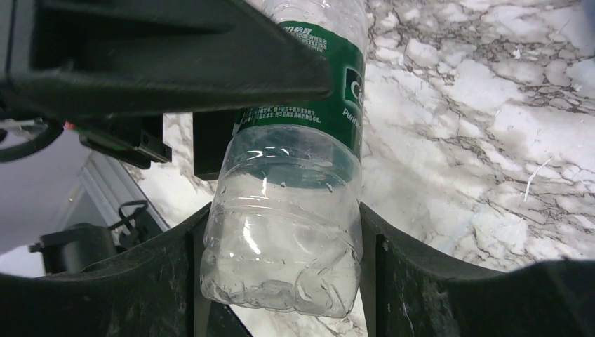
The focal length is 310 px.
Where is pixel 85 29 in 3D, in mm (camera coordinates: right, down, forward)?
(-62, -41, 87)

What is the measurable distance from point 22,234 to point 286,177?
69.8 cm

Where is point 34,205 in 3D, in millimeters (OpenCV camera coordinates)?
(-487, 64, 550)

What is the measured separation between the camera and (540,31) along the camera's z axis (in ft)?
0.885

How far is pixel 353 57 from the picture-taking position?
14.3 cm

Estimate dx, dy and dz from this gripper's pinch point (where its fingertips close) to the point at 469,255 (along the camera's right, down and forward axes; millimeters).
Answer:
(157, 57, 118)

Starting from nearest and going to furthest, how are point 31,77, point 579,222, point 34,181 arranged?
point 31,77 < point 579,222 < point 34,181

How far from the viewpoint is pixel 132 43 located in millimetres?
92

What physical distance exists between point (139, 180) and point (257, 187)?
467 mm

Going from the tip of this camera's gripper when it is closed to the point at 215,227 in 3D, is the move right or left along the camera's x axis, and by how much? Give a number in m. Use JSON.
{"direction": "left", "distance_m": 0.023}

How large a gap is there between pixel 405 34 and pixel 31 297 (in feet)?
1.191

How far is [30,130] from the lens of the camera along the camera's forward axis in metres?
0.144

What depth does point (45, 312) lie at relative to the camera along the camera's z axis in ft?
0.157

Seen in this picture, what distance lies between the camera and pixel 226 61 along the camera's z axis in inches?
3.62

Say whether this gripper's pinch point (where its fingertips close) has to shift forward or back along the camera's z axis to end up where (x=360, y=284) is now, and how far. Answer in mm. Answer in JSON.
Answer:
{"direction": "back", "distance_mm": 21}

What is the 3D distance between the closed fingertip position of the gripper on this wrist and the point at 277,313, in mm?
243

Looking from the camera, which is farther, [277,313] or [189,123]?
[189,123]

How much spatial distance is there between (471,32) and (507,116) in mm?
93

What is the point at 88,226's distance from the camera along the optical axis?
342mm

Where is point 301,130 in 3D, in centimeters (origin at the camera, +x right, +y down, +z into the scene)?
(0.1, -1.5, 11.3)

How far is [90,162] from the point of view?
573mm

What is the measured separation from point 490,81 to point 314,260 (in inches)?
10.92

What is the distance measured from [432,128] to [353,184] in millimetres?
217

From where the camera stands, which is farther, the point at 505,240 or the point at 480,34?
the point at 480,34

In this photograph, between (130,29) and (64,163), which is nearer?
(130,29)

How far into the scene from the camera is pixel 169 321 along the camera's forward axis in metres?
0.085

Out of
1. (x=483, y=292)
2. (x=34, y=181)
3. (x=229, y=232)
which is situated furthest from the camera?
(x=34, y=181)
